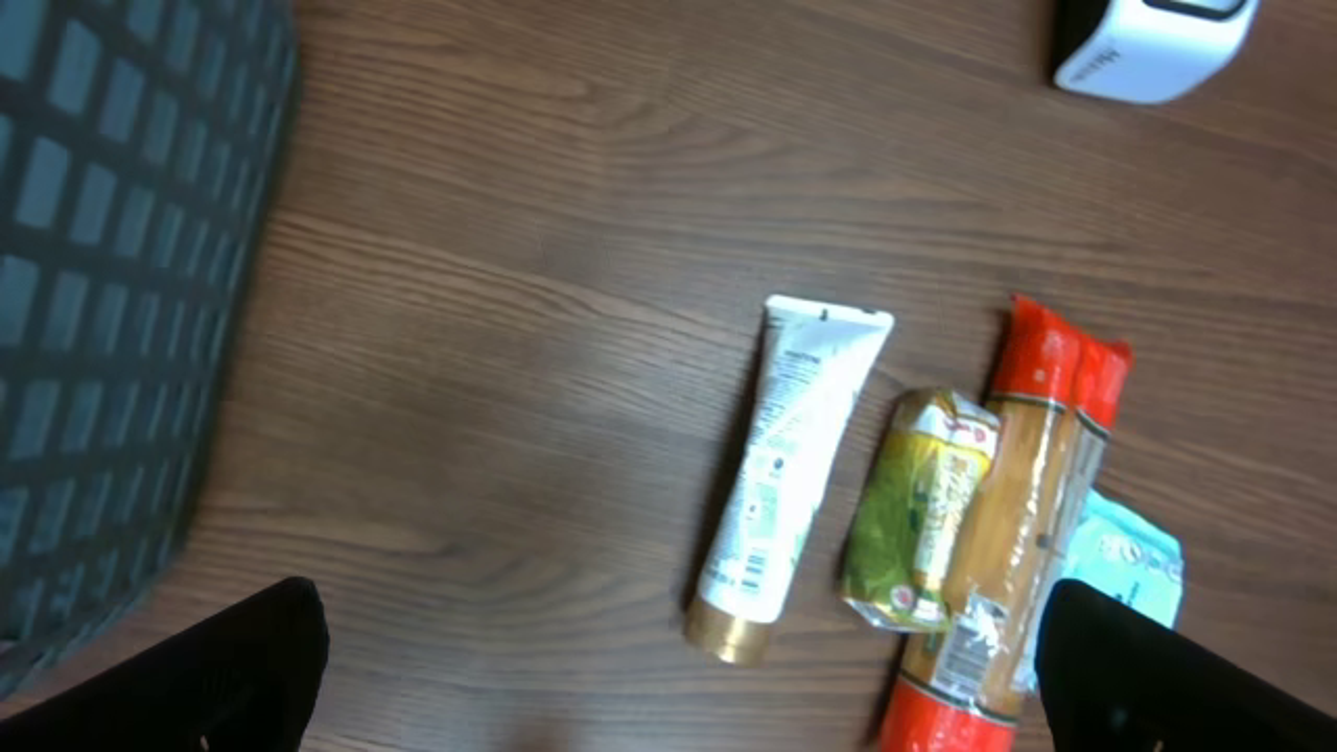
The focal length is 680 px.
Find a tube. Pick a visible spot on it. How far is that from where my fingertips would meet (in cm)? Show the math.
Where the fingertips would meet: at (663, 617), depth ≈ 9.5 cm
Tube: at (824, 337), depth ≈ 38.8 cm
Forward = object depth − fingertip depth = 38.8 − 9.5 = 29.3 cm
Right of the fingertips ≈ 8.9 cm
Down from the fingertips ≈ -5.6 cm
Distance = √(forward² + right² + down²) = √(29.3² + 8.9² + (-5.6)²) = 31.1 cm
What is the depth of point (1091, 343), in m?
0.408
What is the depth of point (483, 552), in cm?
39.5
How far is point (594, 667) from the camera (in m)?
0.401
